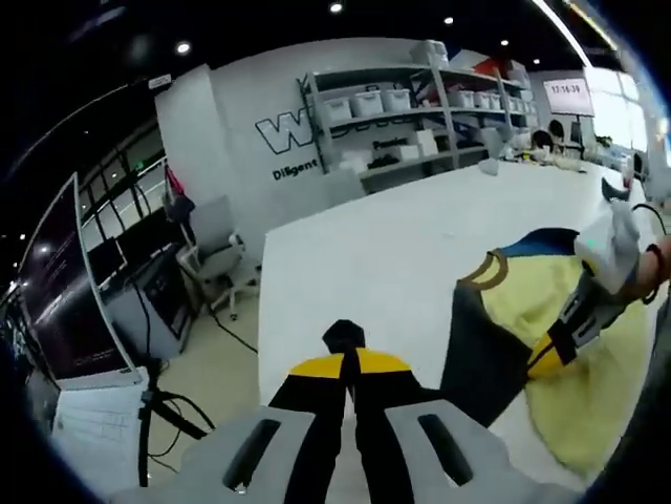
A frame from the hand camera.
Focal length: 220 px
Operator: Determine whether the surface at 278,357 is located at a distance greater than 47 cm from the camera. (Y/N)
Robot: N
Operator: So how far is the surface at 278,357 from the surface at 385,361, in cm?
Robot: They're about 15.8 cm apart.
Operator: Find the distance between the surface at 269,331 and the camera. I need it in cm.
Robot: I'd say 23.6 cm.
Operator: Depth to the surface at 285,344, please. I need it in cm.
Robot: The surface at 285,344 sits about 21.8 cm away.
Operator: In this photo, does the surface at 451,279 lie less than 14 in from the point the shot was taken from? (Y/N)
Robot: Y
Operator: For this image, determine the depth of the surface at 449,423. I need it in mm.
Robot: Somewhere near 44 mm.
